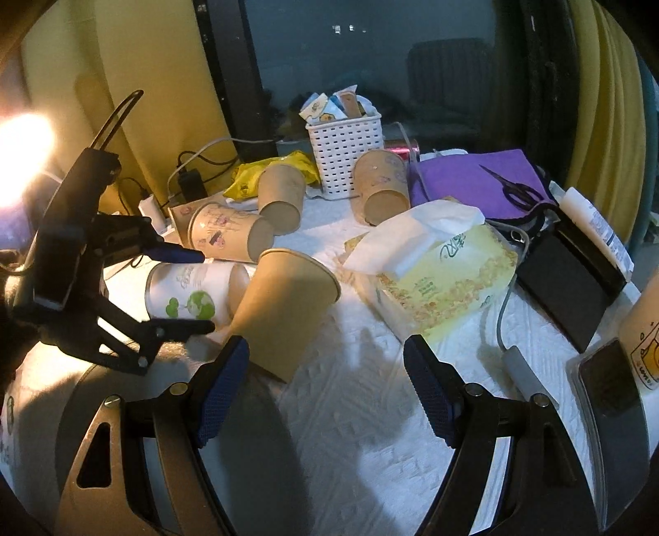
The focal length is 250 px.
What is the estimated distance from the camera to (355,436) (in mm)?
131

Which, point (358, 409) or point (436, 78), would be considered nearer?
point (358, 409)

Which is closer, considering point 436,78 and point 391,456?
point 391,456

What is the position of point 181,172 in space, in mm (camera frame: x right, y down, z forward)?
(-228, -155, 332)

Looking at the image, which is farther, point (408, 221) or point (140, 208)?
point (140, 208)

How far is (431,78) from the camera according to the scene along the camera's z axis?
45.0 centimetres

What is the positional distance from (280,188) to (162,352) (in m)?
0.23

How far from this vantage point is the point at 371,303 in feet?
0.66

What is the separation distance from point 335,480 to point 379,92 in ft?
2.06

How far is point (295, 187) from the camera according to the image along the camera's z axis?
30.6 cm

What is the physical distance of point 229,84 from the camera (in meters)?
0.31

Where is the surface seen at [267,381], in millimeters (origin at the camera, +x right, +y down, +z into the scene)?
(-42, 80, 167)

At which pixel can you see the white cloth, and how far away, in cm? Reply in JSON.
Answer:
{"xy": [363, 412], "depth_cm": 14.1}

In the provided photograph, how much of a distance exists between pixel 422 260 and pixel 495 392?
4.16 inches

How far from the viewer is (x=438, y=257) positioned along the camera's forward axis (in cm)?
15.9

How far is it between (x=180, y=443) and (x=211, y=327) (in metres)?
0.14

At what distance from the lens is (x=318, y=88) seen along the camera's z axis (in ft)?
1.33

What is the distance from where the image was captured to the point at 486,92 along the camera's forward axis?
1.621ft

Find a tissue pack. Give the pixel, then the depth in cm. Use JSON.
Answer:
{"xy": [437, 272], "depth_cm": 15.5}

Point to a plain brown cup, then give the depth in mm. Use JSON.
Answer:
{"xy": [284, 305], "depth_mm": 156}
